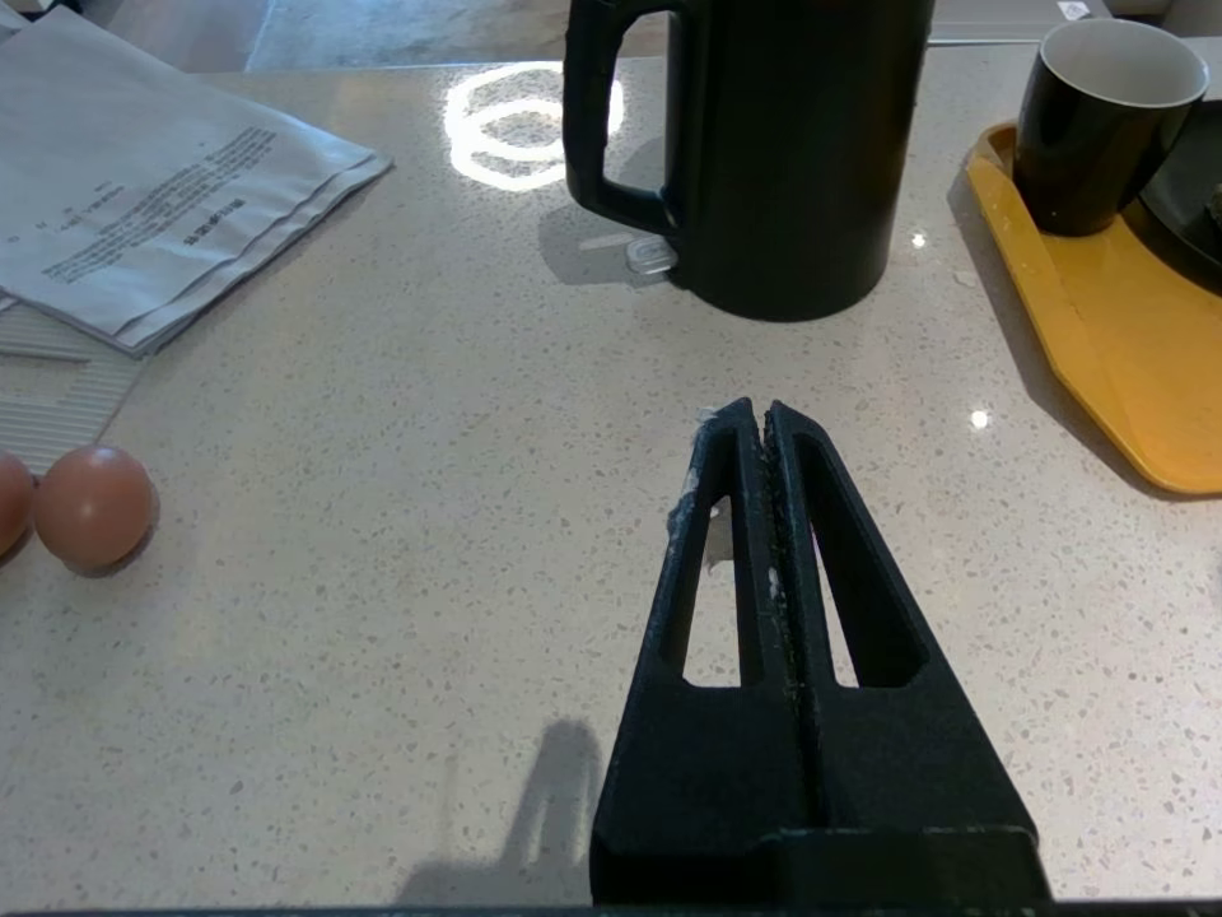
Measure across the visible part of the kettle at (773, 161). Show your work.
True size ≈ 17.0 cm
Edges: (565, 161), (904, 161)
Size in the image = 904 - 565 = 339 px
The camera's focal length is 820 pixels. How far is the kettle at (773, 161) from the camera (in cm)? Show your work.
Depth = focal length · true size / size in the image = 820 · 17.0 / 339 = 41.1 cm
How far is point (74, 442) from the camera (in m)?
0.413
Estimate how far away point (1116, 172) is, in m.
0.459
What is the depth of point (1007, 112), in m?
0.586
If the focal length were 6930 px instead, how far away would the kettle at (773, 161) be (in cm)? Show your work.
Depth = focal length · true size / size in the image = 6930 · 17.0 / 339 = 347.5 cm
